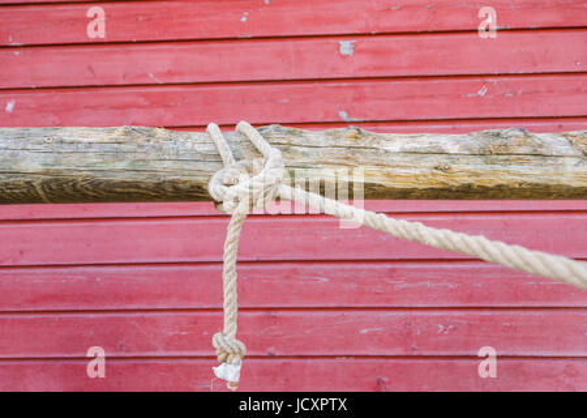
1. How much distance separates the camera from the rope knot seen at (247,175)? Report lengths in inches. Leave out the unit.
28.1
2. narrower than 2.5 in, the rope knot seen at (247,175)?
No
